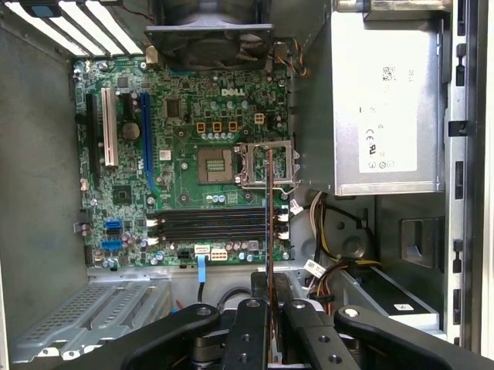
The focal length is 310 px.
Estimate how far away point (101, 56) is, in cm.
34.5
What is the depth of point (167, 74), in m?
0.350
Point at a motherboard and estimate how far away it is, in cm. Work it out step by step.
Position in the image: (175, 144)
Endpoints: (80, 163), (292, 162)
Span in pixels = √((292 − 80)² + (163 − 162)²) = 212 px
True span ≈ 24.4 cm
Distance = focal length × true span / span in pixels = 310 × 24.4 / 212 = 35.7 cm
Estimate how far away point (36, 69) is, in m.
0.289
